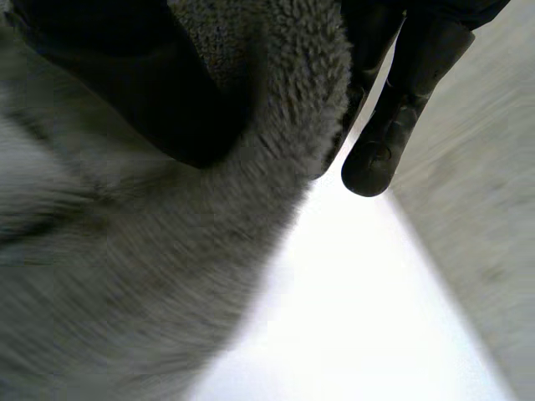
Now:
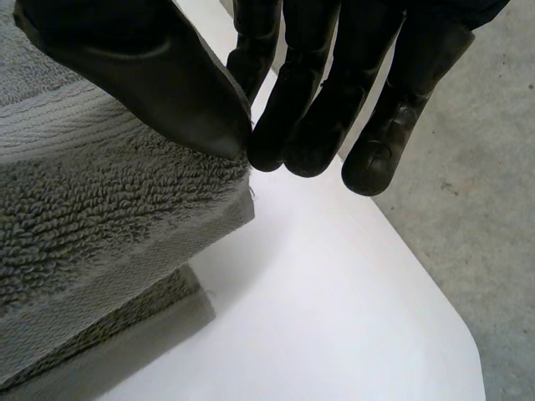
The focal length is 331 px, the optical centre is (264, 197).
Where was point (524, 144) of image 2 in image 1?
out of view
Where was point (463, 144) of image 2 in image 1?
out of view
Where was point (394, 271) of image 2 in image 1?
out of view
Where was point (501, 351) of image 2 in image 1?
out of view
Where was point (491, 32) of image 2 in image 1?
out of view
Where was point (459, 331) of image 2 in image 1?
out of view
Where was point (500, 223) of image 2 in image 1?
out of view
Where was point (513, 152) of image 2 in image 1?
out of view
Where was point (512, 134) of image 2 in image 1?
out of view
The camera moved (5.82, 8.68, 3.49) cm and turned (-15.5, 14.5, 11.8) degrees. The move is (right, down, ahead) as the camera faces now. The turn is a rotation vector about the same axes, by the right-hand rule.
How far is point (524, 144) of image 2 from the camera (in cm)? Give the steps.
Match in image 1: out of view, so can't triangulate
Depth ~ 44.9 cm
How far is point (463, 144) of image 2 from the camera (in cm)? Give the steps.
Match in image 1: out of view, so can't triangulate
Depth ~ 48.4 cm
